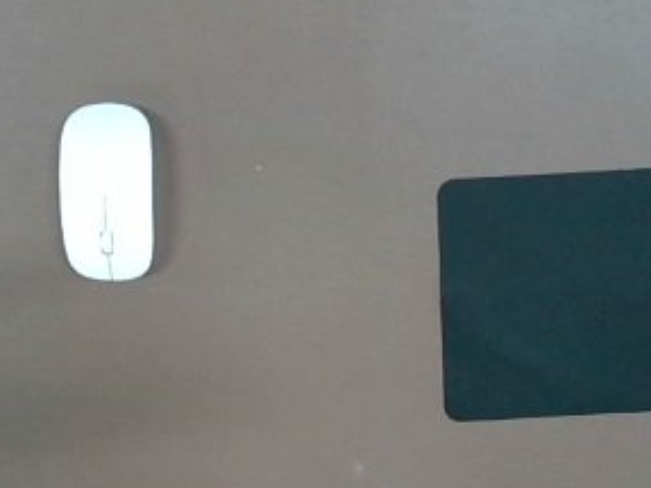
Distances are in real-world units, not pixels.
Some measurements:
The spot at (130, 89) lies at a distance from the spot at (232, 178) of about 85 mm.
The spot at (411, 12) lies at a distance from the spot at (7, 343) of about 338 mm.
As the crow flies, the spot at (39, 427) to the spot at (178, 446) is 94 mm.
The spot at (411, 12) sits 545 mm from the camera.
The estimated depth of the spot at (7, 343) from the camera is 575 mm.
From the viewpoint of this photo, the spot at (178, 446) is 590 mm away.
